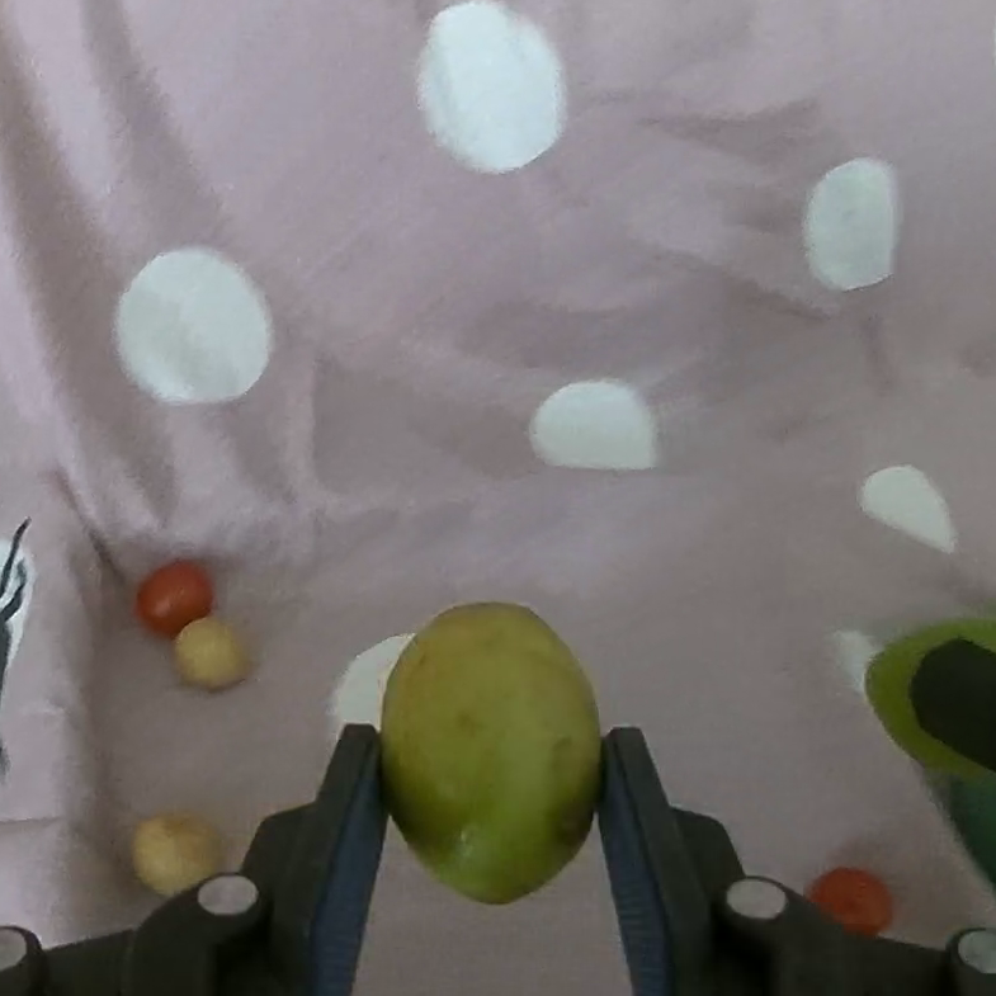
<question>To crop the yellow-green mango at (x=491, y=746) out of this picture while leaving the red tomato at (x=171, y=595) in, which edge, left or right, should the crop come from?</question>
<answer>Right.</answer>
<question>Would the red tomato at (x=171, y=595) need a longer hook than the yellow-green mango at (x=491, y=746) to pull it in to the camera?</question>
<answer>Yes.</answer>
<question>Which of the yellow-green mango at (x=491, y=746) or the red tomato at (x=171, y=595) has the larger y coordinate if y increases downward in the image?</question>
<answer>The yellow-green mango.</answer>
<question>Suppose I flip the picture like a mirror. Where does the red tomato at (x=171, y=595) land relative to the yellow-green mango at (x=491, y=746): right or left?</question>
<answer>Right.</answer>
